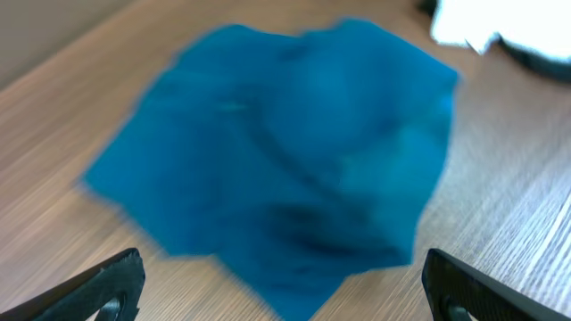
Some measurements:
> How far forward, along the gripper's axis, is the white garment at (x=530, y=22) from the tips of the jaws?
~25.6cm.
> Lateral offset direction of the white garment at (x=530, y=22) relative to the TCP: left or right?
Right.
> Based on the wrist camera, what up or down move of the end effector aligns it with the white garment at (x=530, y=22)?
7.0cm up.
